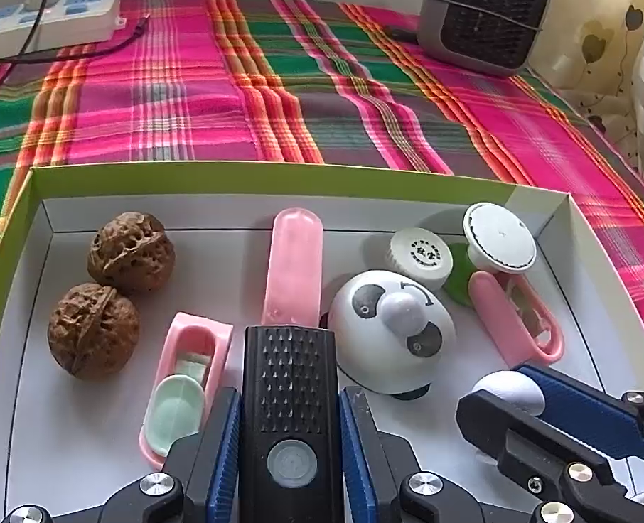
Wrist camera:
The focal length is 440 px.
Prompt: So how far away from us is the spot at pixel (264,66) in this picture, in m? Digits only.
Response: 0.287

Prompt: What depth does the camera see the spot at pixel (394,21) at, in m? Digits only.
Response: 0.421

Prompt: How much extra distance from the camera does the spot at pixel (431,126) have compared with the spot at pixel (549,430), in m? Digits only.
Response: 0.162

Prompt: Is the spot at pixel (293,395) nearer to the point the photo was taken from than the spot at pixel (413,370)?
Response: yes

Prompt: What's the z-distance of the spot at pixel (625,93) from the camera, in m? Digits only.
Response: 0.579

